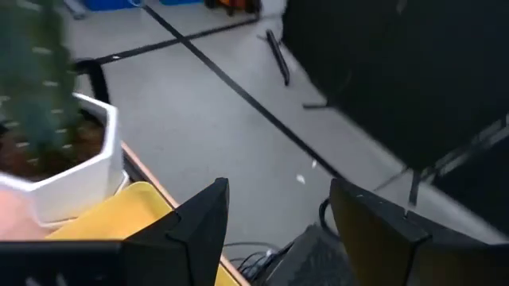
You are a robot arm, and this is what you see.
the yellow tray @ [137, 206] approach depth from the jaw tips: 21.8 centimetres
the yellow tray @ [137, 206] horizontal side vs hand: Left
the yellow tray @ [137, 206] vertical displacement from end effector boresight, wrist camera: Down by 15.8 centimetres
